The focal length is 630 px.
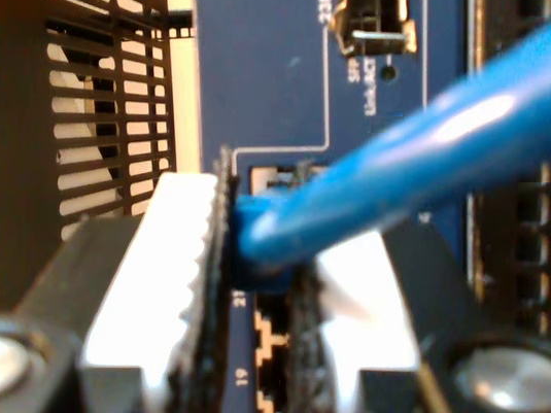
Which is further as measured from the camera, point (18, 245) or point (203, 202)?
point (18, 245)

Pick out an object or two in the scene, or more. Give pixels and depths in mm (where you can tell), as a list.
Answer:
- cable (426, 158)
- blue switch (271, 54): 99 mm

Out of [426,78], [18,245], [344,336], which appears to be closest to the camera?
[344,336]

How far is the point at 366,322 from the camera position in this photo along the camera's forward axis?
71 mm

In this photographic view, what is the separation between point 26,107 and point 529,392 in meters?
0.29

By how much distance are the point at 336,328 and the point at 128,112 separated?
0.37 meters

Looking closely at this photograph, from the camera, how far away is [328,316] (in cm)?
7.2

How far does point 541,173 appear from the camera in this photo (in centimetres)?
8.5

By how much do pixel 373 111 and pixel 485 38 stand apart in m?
0.02

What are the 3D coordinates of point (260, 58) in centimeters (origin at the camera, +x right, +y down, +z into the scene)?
(-0.2, -2.4, 10.0)

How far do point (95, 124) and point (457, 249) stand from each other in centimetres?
31.3

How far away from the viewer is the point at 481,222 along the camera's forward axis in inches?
3.44

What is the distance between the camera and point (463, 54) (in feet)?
0.31

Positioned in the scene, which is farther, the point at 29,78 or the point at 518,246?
the point at 29,78

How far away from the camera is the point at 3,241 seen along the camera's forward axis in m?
0.29

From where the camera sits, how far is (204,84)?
0.10 meters

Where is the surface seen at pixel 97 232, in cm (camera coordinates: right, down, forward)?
(-2.5, 0.4, 8.9)

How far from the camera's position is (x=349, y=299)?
7.5cm
